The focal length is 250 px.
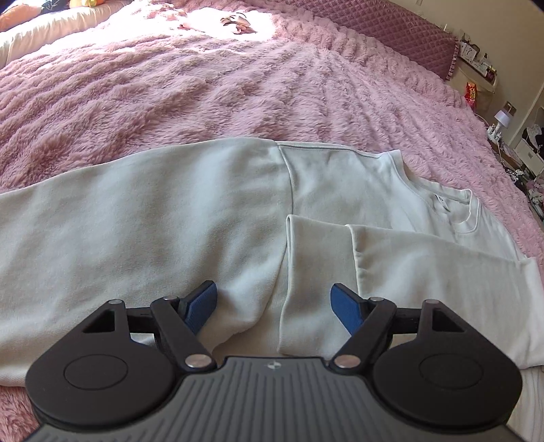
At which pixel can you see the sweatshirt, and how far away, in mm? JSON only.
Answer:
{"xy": [169, 221], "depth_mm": 186}

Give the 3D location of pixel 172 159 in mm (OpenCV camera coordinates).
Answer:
(-98, -65, 231)

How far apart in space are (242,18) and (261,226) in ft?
3.825

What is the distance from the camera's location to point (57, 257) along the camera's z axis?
140 millimetres

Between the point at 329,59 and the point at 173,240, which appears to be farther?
the point at 329,59

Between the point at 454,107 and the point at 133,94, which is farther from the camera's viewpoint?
the point at 454,107

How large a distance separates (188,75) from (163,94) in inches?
4.19

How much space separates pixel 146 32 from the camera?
626 millimetres

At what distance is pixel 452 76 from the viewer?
1263mm

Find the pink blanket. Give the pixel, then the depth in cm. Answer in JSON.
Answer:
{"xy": [203, 27], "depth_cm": 78.2}

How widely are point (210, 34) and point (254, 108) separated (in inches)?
28.13

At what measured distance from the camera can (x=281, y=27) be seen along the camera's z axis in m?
1.022

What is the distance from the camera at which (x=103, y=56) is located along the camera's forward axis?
40.0cm

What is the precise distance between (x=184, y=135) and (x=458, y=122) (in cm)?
120.4

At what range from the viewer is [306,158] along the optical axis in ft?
0.957

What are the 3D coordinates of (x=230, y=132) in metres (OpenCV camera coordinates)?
(-0.051, -0.115, 0.293)

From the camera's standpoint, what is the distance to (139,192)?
19.7cm

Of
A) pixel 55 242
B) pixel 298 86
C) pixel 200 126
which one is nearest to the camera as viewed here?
pixel 55 242

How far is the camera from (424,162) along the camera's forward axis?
40.5cm
